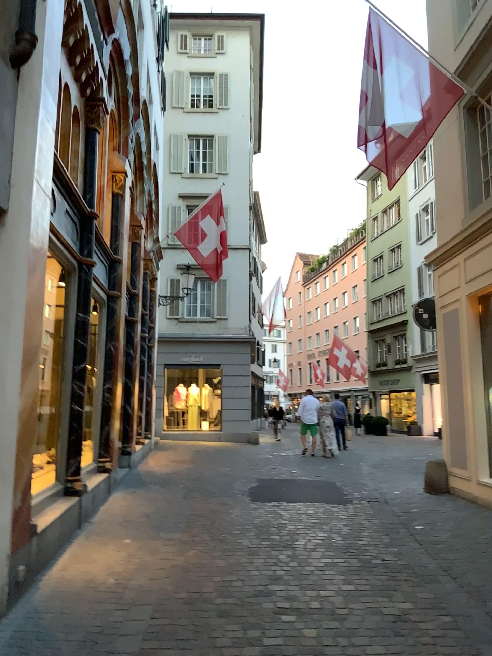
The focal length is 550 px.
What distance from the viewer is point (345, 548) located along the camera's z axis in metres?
4.81

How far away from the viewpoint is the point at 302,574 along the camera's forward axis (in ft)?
13.7

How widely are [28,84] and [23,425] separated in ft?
7.27

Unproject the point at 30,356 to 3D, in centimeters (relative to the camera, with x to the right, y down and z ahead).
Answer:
(-144, 24, 367)

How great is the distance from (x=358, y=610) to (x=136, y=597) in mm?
1512

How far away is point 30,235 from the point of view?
11.7 ft

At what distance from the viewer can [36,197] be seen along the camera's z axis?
3623 mm

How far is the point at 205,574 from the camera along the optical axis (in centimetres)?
419

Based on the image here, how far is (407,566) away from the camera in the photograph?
14.4 feet

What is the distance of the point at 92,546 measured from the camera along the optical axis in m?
4.84

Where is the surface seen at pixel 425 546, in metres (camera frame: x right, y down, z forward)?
(1.64, 2.04, 4.95)

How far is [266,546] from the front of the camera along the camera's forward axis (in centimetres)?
487

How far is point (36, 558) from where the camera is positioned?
437cm

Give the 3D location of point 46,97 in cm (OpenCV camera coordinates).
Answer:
(-146, -164, 400)
